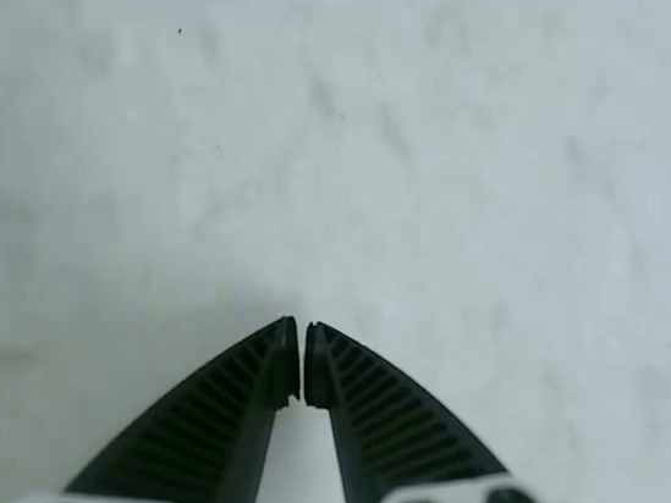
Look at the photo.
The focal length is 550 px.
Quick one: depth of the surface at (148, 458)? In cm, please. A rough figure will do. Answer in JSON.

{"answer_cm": 9}

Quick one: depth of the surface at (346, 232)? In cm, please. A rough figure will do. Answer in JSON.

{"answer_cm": 15}

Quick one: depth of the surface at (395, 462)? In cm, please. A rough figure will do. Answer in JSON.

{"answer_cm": 9}

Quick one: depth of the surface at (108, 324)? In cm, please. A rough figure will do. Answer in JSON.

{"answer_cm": 14}

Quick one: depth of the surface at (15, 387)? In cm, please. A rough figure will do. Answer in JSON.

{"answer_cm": 13}

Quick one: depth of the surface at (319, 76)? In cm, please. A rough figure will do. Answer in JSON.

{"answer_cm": 15}

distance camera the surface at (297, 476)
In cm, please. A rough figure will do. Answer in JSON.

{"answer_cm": 14}

